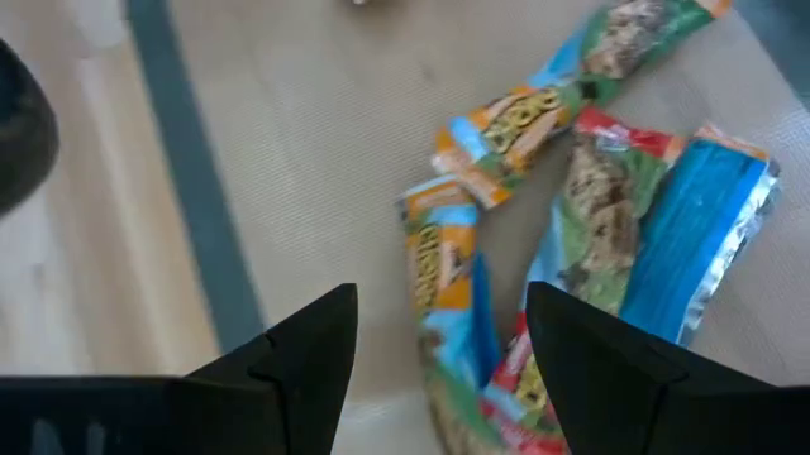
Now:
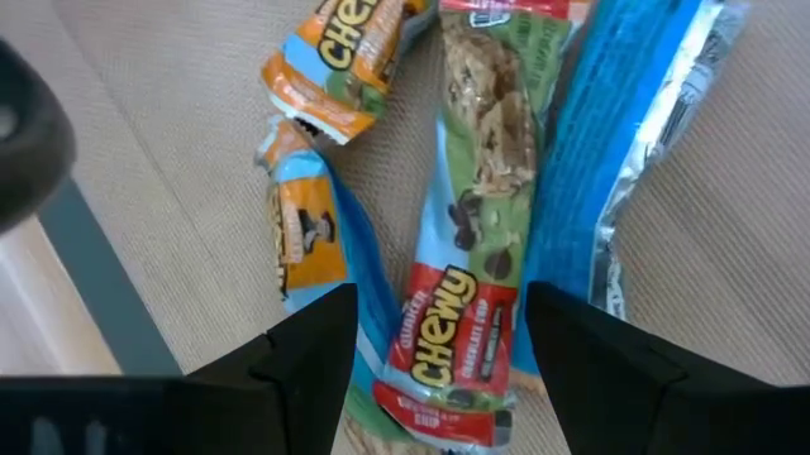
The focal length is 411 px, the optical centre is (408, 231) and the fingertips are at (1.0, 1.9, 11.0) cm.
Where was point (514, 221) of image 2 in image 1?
[614, 293]
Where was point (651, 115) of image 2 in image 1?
[727, 241]
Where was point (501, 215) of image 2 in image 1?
[605, 286]
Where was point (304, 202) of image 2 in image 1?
[459, 243]
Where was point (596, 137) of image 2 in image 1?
[686, 246]
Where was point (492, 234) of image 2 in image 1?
[596, 299]
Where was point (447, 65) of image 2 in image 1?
[572, 169]
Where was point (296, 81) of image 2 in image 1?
[455, 151]
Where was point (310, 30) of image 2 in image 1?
[478, 120]
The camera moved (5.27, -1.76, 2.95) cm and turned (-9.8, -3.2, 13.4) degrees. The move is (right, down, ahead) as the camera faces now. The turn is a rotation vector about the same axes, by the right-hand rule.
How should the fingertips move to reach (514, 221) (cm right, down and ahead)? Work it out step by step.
Match in image 1: (614, 293)
Lens distortion: small
Corrected for the turn = (614, 293) rotated by (9.8, 3.2, -13.4) degrees = (644, 170)
Parallax in x = 644 - 514 = 130 px
Pixels from centre = 644 - 408 = 236 px
Depth = (focal length * move right - pixels from centre * move ahead) / parallax = (411 * 5.27 - 236 * 2.95) / 130 = (2165.97 - 696.2) / 130 = 1469.77 / 130 = 11.3 cm
Right of the camera = (x - centre x) * depth / focal length = (514 - 408) * 11.3 / 411 = 2.9 cm
Down from the camera = (y - centre y) * depth / focal length = (221 - 231) * 11.3 / 411 = -0.3 cm
From the fingertips = (right, down, depth) - fingertips = (2.9, -0.3, 11.3) - (1.0, 1.9, 11.0) = (1.9, -2.2, 0.3) cm
If I closed now, would that point be between the fingertips? no
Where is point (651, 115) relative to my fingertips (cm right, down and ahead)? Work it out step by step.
Match in image 1: (727, 241)
Lens distortion: small
Corrected for the turn = (727, 241) rotated by (9.8, 3.2, -13.4) degrees = (759, 86)
Parallax in x = 759 - 651 = 108 px
Pixels from centre = 759 - 408 = 351 px
Depth = (focal length * move right - pixels from centre * move ahead) / parallax = (411 * 5.27 - 351 * 2.95) / 108 = (2165.97 - 1035.45) / 108 = 1130.52 / 108 = 10.5 cm
Right of the camera = (x - centre x) * depth / focal length = (651 - 408) * 10.5 / 411 = 6.2 cm
Down from the camera = (y - centre y) * depth / focal length = (115 - 231) * 10.5 / 411 = -3.0 cm
From the fingertips = (right, down, depth) - fingertips = (6.2, -3.0, 10.5) - (1.0, 1.9, 11.0) = (5.2, -4.9, -0.5) cm
If I closed now, would that point be between the fingertips? no
